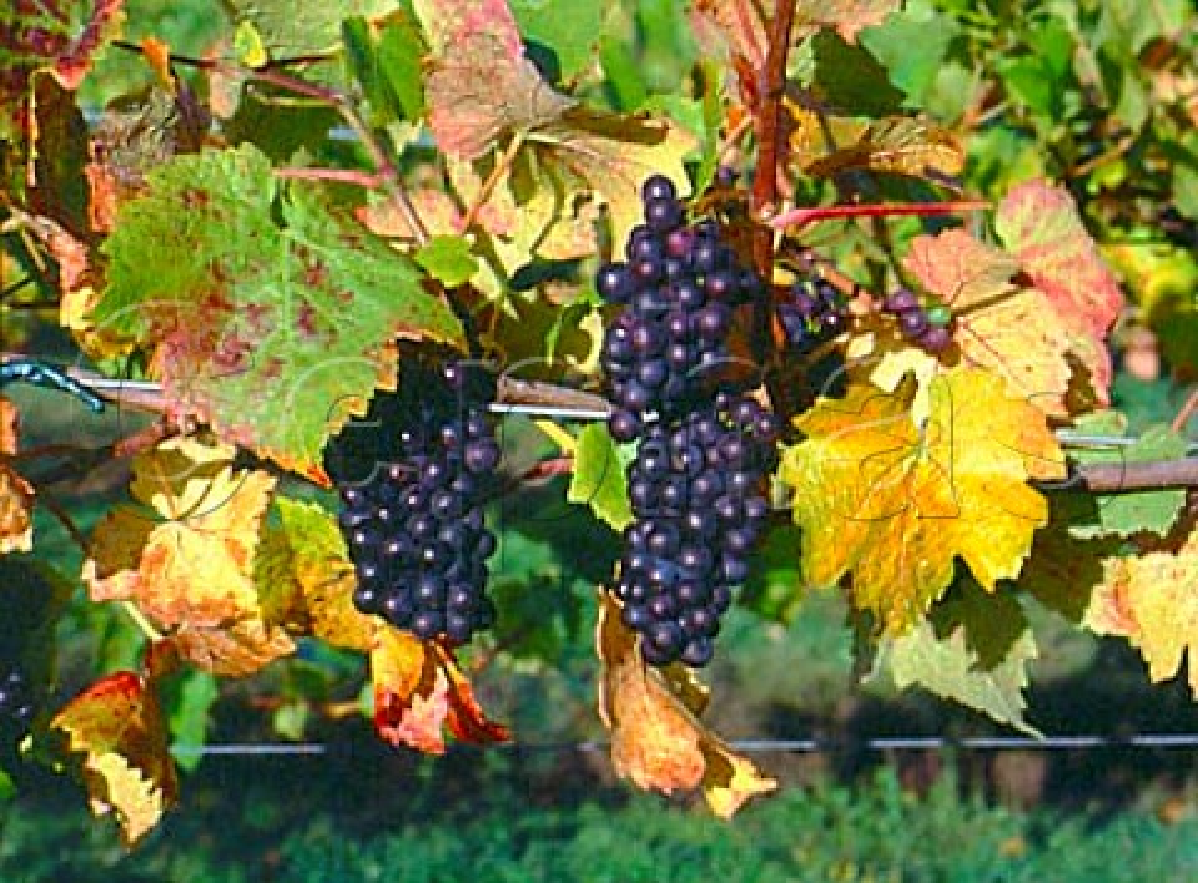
**Question:** Do you know how wide the vine leaf @ (x=260, y=303) is (m)?
**Answer:** 0.12 m

**Question:** what length is the grape bunch @ (x=428, y=505)
(Unit: m)
**Answer:** 0.11 m

**Question:** How much length does the vine stem @ (x=872, y=210) have (m)?
**Answer:** 0.09 m

**Question:** How far should the jaws open to grab the grape bunch @ (x=428, y=505) (m)?
**Answer:** 0.06 m

